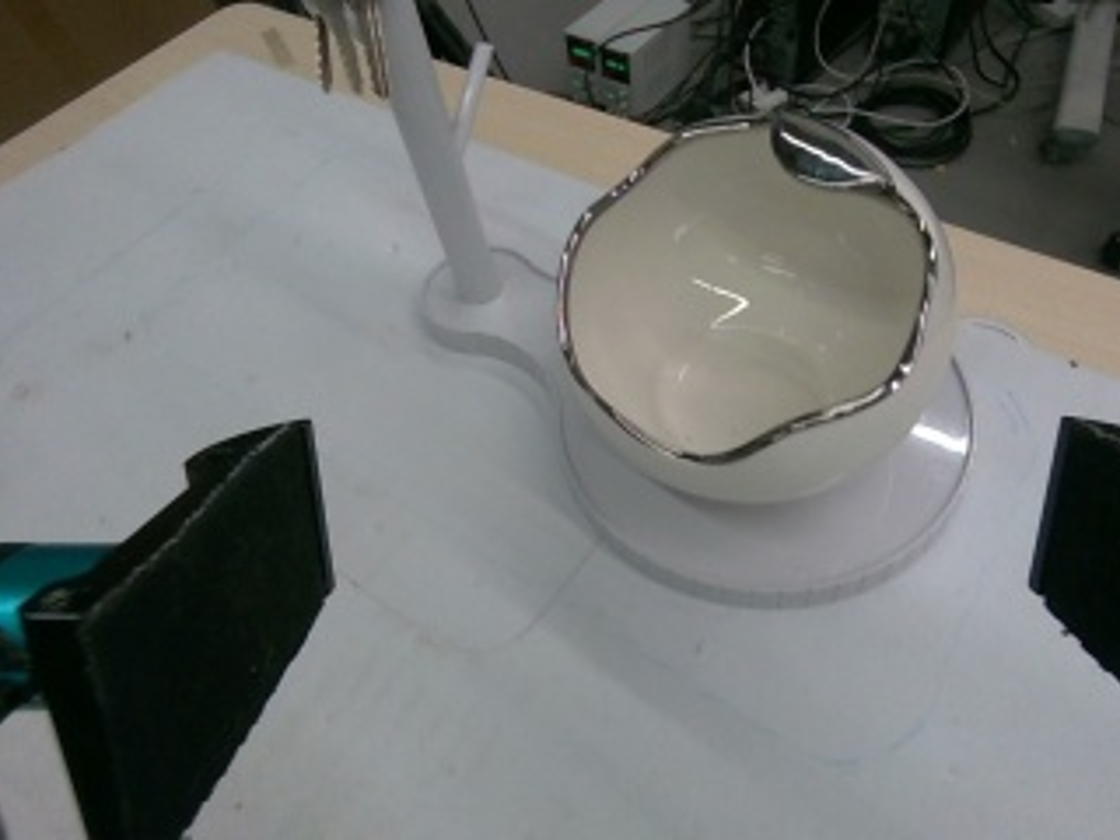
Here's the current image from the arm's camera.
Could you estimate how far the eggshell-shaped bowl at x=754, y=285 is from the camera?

It's about 30.5 centimeters away.

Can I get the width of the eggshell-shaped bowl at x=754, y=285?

12.7 centimeters wide.

